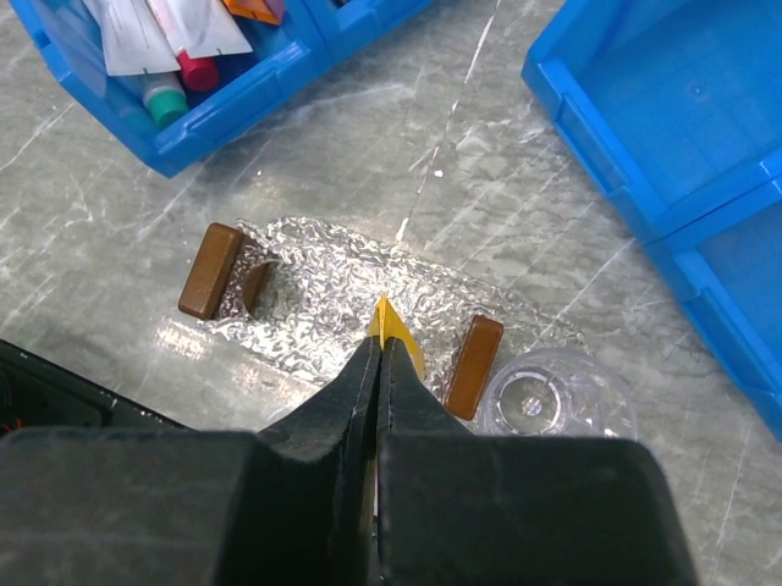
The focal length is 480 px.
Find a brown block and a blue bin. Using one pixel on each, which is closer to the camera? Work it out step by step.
Brown block: at (482, 342), depth ≈ 27.3 cm
Blue bin: at (319, 33), depth ≈ 32.7 cm
Comparison: 27.3 < 32.7
Answer: brown block
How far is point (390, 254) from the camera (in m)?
0.367
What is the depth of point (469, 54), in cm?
37.9
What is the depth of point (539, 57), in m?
0.315
